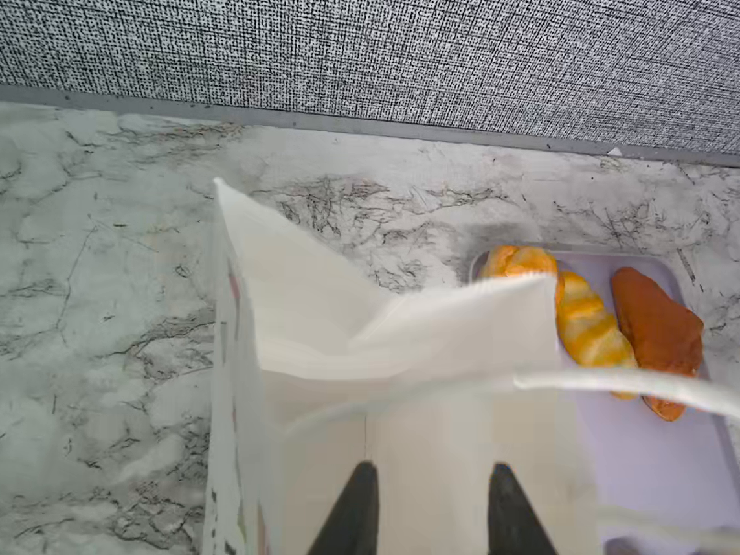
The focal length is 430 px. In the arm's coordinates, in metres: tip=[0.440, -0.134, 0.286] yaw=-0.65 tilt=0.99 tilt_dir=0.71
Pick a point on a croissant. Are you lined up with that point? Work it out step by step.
Croissant: pixel (593, 339)
Where the gripper would land if lowered straight down: (311, 489)
Gap right in the picture ≈ 0.244 m
Gap up in the picture ≈ 0.117 m
Picture right, in the arm's axes = (cos(yaw), sin(yaw)) = (cos(-0.65), sin(-0.65)) = (0.796, -0.605)
Picture up, in the arm's axes = (-sin(yaw), cos(yaw)) = (0.605, 0.796)
Move = gap right × picture right + gap up × picture up = 0.244 × (0.796, -0.605) + 0.117 × (0.605, 0.796) = (0.265, -0.054) m
Target = tip + move = (0.440, -0.134) + (0.265, -0.054) = (0.705, -0.188) m
Distance to move = √(0.265² + (-0.054)²) = 0.270 m
Lined up (within 0.02 m)? 0.270 ≥ 0.02, so no
